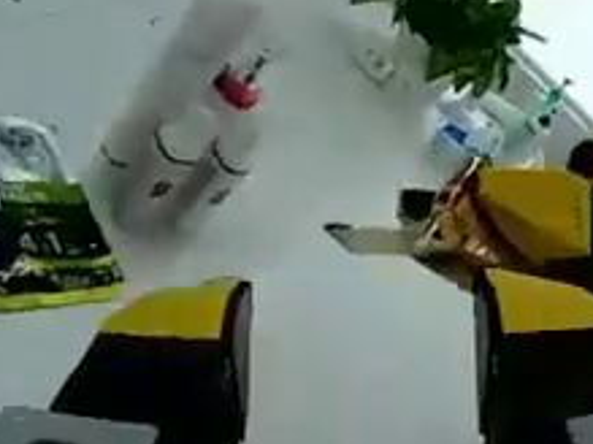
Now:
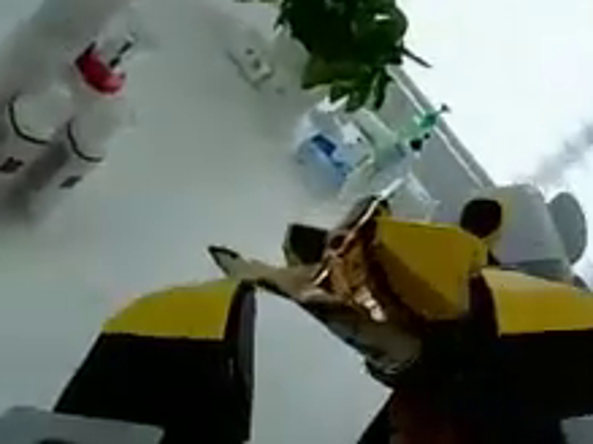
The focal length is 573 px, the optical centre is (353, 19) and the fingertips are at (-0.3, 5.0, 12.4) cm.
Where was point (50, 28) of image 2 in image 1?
[184, 56]
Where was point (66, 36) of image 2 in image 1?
[201, 61]
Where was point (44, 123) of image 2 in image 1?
[190, 144]
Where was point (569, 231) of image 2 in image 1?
out of view
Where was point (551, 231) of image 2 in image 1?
out of view
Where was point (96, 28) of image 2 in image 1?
[229, 50]
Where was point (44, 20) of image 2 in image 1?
[178, 49]
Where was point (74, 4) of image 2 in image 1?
[204, 30]
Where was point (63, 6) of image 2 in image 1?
[194, 34]
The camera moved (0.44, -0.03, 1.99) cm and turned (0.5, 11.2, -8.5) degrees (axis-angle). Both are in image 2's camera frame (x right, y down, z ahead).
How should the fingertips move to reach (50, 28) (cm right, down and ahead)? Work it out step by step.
In image 1: (184, 56)
Lens distortion: too large to triangulate
Estimated depth ~ 31.6 cm
Right of the camera ~ -18.6 cm
Down from the camera ~ 0.6 cm
From the fingertips = (right, down, depth) - fingertips = (-18.6, 0.6, 31.6) - (-0.3, 5.0, 12.4) = (-18.3, -4.4, 19.2) cm
Would closing now pinch that exact spot? no
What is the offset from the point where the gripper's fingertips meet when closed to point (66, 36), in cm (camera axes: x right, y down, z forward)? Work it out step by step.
In image 1: (201, 61)
Lens distortion: too large to triangulate
Estimated depth ~ 32.4 cm
Right of the camera ~ -17.8 cm
Down from the camera ~ 1.1 cm
From the fingertips = (right, down, depth) - fingertips = (-17.8, 1.1, 32.4) - (-0.3, 5.0, 12.4) = (-17.5, -3.9, 20.0) cm
Would closing now pinch that exact spot? no
